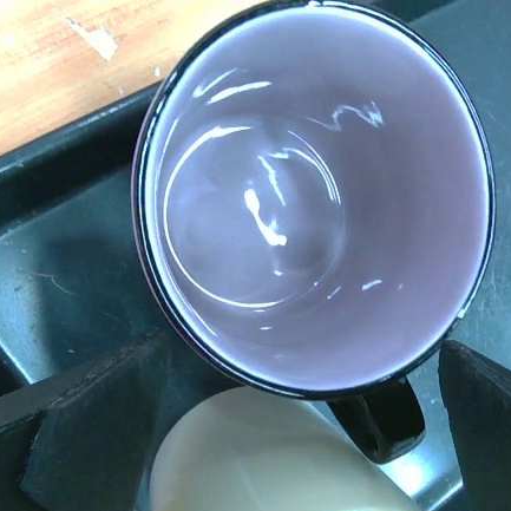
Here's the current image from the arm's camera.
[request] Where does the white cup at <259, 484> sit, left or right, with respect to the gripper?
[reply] left
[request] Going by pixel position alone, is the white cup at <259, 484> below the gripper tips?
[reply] yes
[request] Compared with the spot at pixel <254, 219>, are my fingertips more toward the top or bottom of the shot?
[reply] bottom
